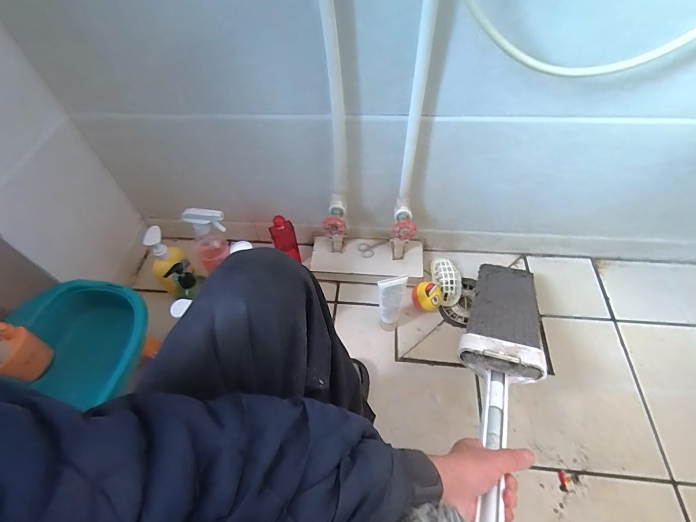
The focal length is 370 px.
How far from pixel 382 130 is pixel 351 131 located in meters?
0.060

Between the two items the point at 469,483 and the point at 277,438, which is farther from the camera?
the point at 469,483

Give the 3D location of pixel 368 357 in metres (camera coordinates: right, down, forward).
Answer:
(0.042, 0.204, 0.778)

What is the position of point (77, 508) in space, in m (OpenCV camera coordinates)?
(-0.142, 0.129, 0.192)

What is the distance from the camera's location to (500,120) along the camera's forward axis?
0.617m

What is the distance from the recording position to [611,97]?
22.61 inches

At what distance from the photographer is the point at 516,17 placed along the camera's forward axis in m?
0.514

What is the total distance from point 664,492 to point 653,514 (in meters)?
0.045

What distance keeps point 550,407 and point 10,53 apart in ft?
3.489

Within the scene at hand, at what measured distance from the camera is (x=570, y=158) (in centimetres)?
68.4

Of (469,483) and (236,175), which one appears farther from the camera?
(236,175)

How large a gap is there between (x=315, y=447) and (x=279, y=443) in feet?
0.106

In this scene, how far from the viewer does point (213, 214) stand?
0.713 metres

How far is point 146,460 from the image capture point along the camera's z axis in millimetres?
231

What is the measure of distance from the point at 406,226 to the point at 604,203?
41.7 centimetres

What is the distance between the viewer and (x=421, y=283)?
0.818 metres

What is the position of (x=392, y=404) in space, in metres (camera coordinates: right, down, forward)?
(0.089, 0.288, 0.742)

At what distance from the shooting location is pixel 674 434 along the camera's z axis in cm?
65.9

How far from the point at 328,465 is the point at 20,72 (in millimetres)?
704

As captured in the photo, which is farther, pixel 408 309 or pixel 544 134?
pixel 408 309

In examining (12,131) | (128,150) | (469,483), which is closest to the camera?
(469,483)

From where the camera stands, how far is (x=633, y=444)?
65.1cm

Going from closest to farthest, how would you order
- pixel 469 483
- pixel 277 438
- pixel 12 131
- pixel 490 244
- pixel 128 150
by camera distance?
1. pixel 277 438
2. pixel 469 483
3. pixel 12 131
4. pixel 128 150
5. pixel 490 244
